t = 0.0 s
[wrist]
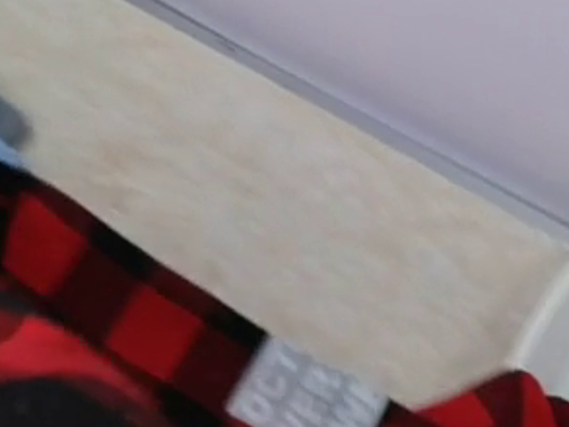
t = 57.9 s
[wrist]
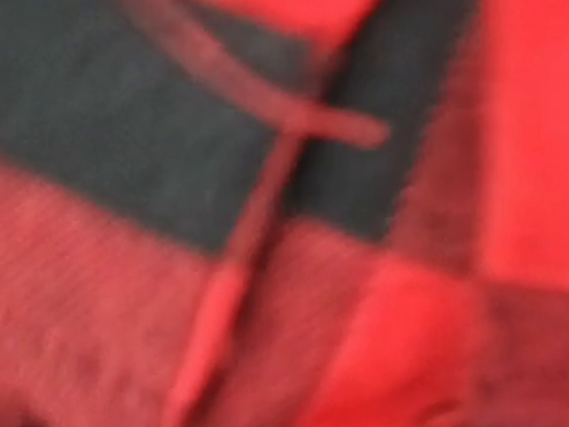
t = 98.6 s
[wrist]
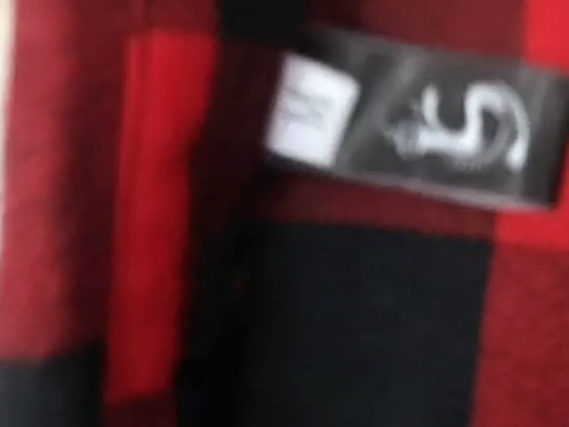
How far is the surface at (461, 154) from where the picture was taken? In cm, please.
11.9cm
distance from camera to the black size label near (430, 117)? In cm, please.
12.1cm
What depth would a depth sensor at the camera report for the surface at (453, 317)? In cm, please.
11.8cm
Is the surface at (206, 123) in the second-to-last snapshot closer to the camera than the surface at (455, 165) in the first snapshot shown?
Yes
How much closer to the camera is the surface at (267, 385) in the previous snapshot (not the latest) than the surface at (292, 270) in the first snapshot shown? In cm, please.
64.0cm
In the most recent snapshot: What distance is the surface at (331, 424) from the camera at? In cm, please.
12.2cm
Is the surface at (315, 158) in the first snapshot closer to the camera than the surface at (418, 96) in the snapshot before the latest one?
No
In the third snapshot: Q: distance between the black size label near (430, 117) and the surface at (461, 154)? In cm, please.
0.6cm
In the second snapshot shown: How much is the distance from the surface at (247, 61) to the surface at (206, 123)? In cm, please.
0.7cm
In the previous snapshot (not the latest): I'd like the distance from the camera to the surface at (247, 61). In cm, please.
9.4cm
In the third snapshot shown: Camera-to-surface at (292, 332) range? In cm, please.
12.6cm
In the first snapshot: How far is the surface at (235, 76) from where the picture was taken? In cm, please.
88.9cm
